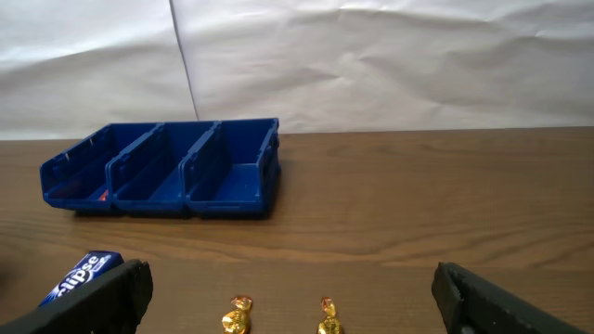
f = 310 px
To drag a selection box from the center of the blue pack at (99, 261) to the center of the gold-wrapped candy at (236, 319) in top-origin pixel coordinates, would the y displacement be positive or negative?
Positive.

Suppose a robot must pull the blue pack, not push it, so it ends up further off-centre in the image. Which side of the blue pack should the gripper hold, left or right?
Left.

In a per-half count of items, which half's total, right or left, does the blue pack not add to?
Right.

